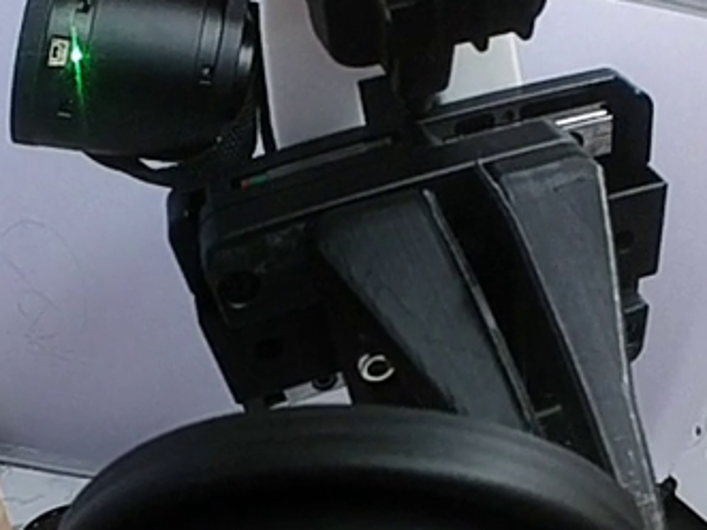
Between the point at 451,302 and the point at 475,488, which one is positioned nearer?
the point at 475,488

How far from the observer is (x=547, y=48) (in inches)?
20.94

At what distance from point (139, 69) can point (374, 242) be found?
98mm

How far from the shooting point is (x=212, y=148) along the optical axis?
0.636 feet

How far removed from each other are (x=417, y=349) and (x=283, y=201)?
0.122ft

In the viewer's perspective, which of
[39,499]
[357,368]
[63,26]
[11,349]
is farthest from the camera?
[11,349]

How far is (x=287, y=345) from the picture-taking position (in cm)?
13.8

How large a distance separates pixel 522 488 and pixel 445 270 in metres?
0.049

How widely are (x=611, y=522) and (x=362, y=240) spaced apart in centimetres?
6.0

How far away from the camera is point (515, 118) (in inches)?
5.57

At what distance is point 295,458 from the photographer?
0.069 meters

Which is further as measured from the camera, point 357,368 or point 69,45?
point 69,45

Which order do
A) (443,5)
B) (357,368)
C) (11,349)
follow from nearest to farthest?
(443,5)
(357,368)
(11,349)

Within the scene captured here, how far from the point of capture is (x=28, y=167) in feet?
2.183

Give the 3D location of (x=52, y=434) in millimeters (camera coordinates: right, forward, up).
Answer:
(-348, 765, -188)

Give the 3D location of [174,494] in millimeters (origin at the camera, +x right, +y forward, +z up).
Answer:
(-19, 72, -24)

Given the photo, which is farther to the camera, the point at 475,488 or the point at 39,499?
the point at 39,499

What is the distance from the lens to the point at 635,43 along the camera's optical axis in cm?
51.3

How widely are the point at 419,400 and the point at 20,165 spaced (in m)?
0.669

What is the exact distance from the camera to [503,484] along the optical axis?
68 millimetres

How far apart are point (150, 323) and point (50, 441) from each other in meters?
0.225

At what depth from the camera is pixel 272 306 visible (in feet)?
0.422

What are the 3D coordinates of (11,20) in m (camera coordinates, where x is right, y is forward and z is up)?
(-0.326, 0.621, 0.244)
